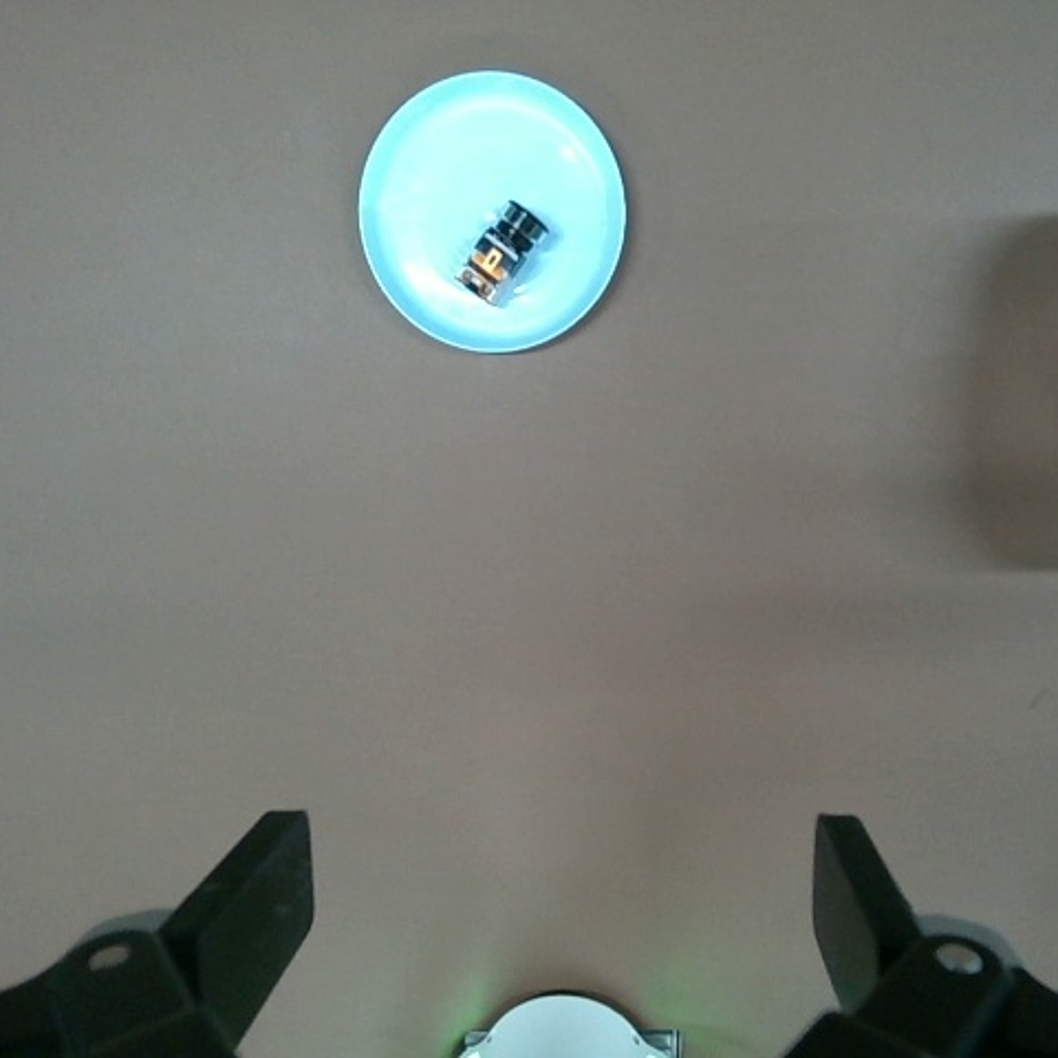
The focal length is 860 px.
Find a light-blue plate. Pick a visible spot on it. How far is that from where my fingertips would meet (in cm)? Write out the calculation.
Where the fingertips would meet: at (563, 861), depth ≈ 16.4 cm
Light-blue plate: at (481, 142), depth ≈ 58.9 cm
Ahead = object depth − fingertip depth = 58.9 − 16.4 = 42.5 cm
Right of the fingertips ≈ -8.4 cm
Down from the fingertips ≈ -33.7 cm
Straight-line distance = √(ahead² + right² + down²) = √(42.5² + (-8.4)² + (-33.7)²) = 54.9 cm
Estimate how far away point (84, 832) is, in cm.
70.8
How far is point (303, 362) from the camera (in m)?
0.628
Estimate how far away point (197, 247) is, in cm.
61.3
